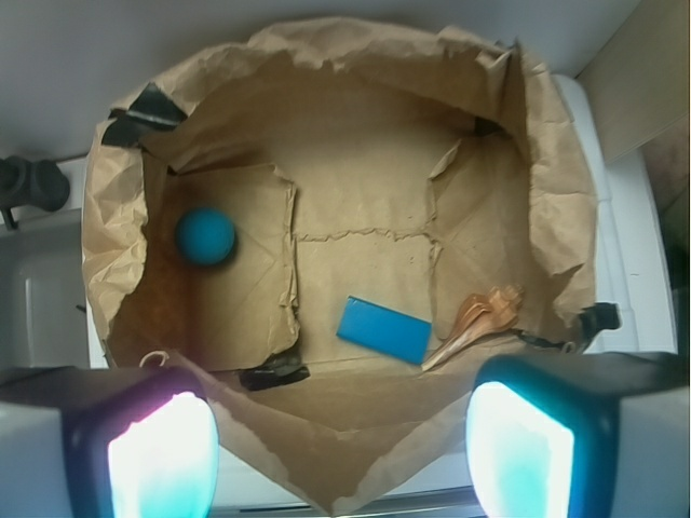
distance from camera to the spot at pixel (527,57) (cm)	15.3
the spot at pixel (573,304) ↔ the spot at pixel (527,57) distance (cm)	11.2
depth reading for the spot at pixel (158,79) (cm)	17.3
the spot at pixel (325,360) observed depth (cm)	25.8
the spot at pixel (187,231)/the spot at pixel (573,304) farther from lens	spot at pixel (187,231)
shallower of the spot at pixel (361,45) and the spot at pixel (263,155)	spot at pixel (361,45)
